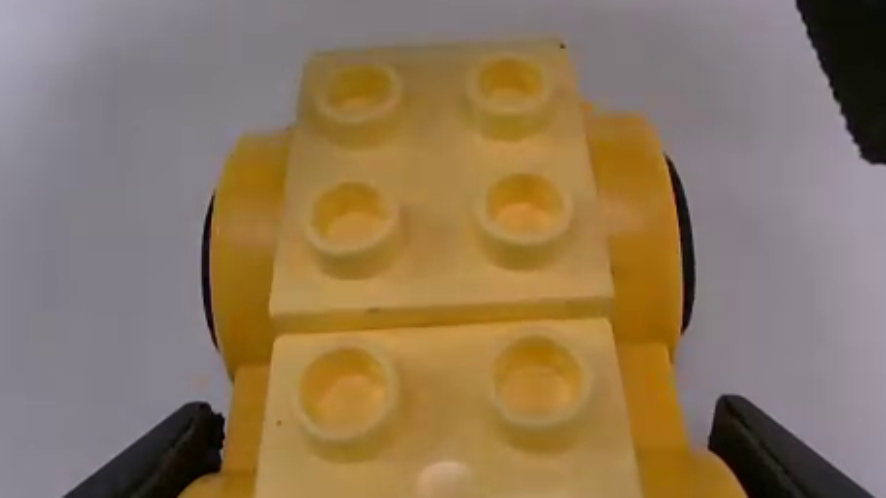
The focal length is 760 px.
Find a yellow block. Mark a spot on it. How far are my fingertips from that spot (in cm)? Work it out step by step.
Where the fingertips would meet: at (467, 444), depth ≈ 9.5 cm
Yellow block: at (448, 466), depth ≈ 6.1 cm
Forward = object depth - fingertip depth = 6.1 - 9.5 = -3.4 cm
Right of the fingertips ≈ -0.2 cm
Down from the fingertips ≈ -1.1 cm
Straight-line distance = √(forward² + right² + down²) = √((-3.4)² + (-0.2)² + (-1.1)²) = 3.6 cm
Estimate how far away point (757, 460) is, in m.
0.078
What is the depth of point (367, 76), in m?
0.086
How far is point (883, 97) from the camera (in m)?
0.065
